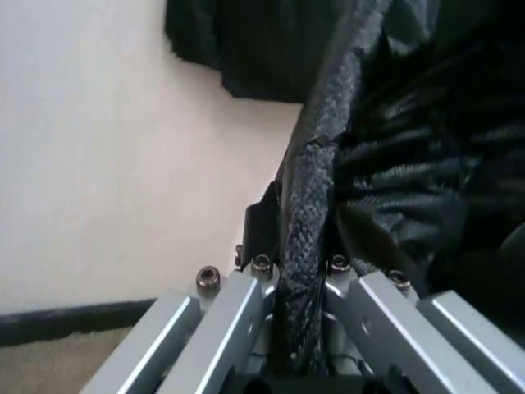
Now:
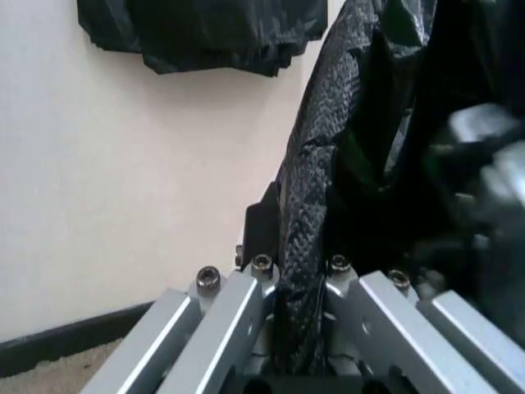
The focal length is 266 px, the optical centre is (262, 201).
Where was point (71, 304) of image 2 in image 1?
[108, 287]
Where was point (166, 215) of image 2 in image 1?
[208, 222]
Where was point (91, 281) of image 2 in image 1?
[129, 270]
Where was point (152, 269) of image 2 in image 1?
[187, 268]
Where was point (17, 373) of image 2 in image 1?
[52, 340]
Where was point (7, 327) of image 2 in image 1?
[48, 298]
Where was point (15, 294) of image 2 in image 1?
[59, 270]
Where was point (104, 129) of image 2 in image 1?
[166, 134]
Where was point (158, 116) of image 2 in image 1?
[220, 131]
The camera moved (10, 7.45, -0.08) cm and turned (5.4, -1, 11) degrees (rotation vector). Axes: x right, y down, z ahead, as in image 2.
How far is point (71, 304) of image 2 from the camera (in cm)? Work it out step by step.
In image 1: (108, 287)
Lens distortion: small, but non-square pixels can throw off triangulation
Estimated depth ≈ 46.5 cm
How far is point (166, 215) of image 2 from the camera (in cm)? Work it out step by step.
In image 1: (208, 222)
Lens distortion: small
Corrected for the turn = (208, 222) rotated by (-5.4, 1, -11) degrees = (220, 257)
Shift in x = 220 − 166 = 54 px
Pixels from centre = 220 − 262 = -42 px
Depth = (focal length × move right − pixels from centre × move ahead) ÷ shift = (266 × 10 − (-42) × (-0.08)) ÷ 54 = (2660 − 3.36) ÷ 54 = 2656.64 ÷ 54 = 49.2 cm
